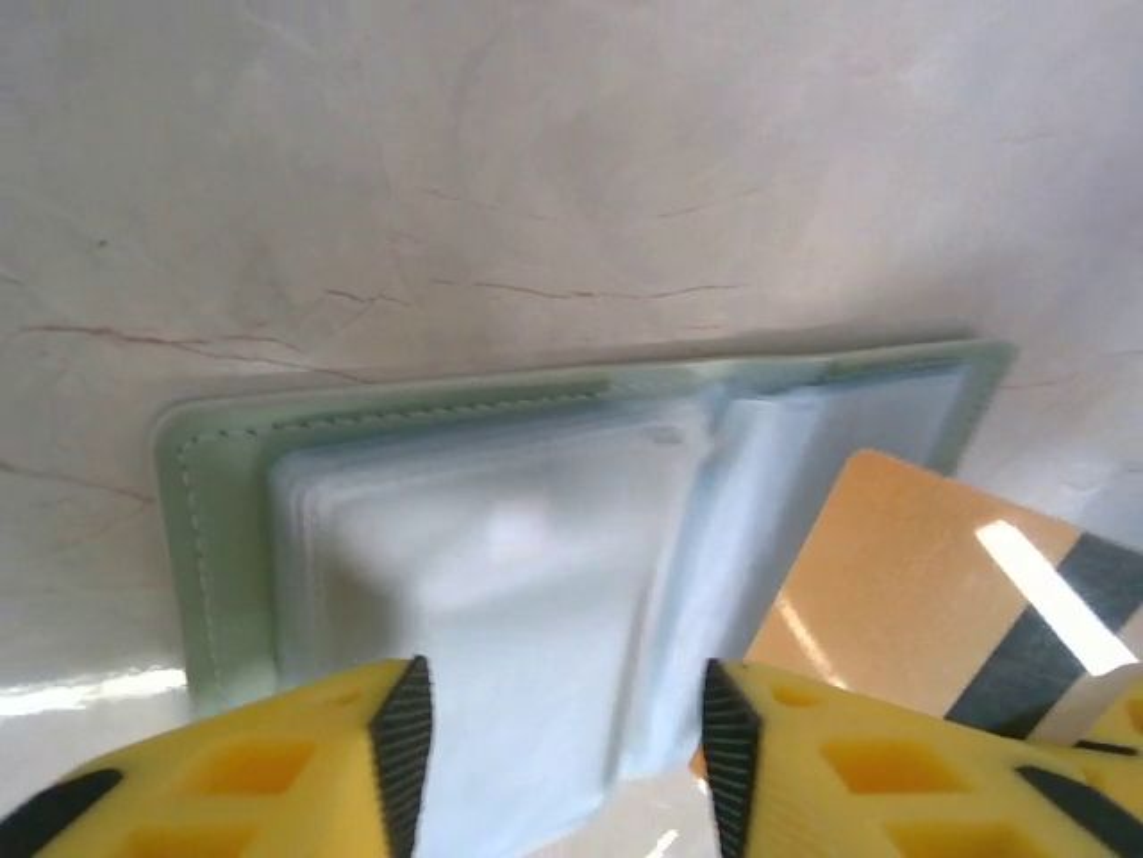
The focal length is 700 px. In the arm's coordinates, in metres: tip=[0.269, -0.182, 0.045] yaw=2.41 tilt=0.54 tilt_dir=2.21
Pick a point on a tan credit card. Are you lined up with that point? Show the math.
Tan credit card: pixel (1042, 590)
Where the gripper would land: (505, 610)
Error right in the picture ≈ 0.079 m
Error up in the picture ≈ -0.004 m
Picture right, in the arm's axes = (cos(yaw), sin(yaw)) = (cos(2.41), sin(2.41)) = (-0.744, 0.668)
Picture up, in the arm's axes = (-sin(yaw), cos(yaw)) = (-0.668, -0.744)
Move = error right · picture right + error up · picture up = 0.079 · (-0.744, 0.668) + (-0.004) · (-0.668, -0.744) = (-0.056, 0.056) m
Target = tip + move = (0.269, -0.182) + (-0.056, 0.056) = (0.213, -0.126) m
Length of the move = √((-0.056)² + 0.056²) = 0.079 m
Lined up (within 0.02 m)? 0.079 ≥ 0.02, so no
